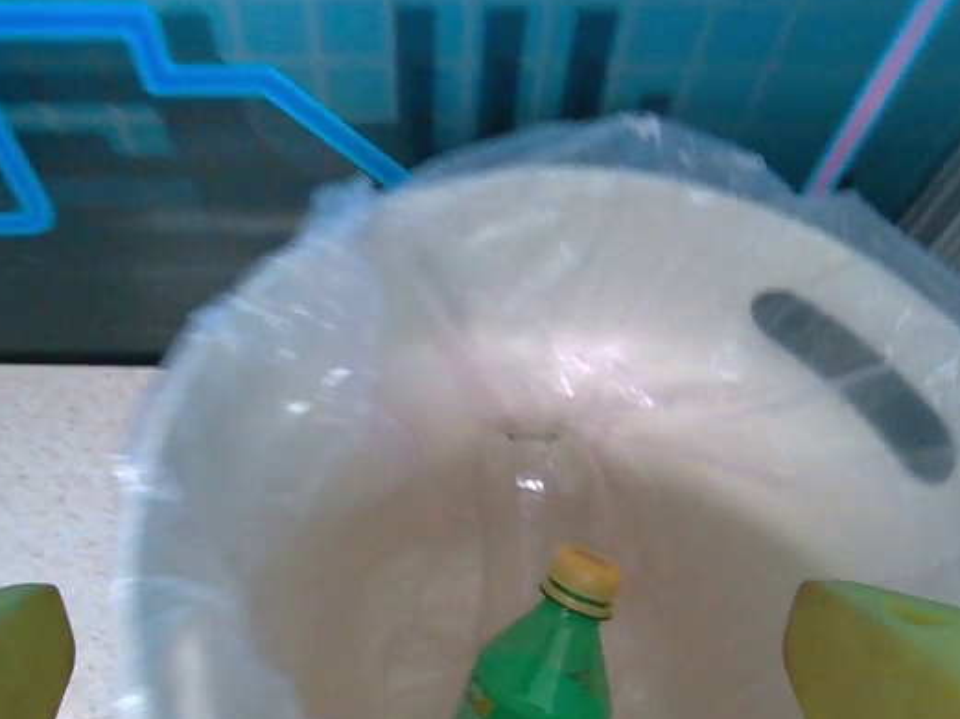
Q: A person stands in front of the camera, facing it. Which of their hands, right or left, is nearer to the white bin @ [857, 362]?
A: Left
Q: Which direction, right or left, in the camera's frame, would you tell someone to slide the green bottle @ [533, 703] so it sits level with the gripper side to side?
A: Left
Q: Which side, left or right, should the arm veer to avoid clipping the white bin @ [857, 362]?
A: Left
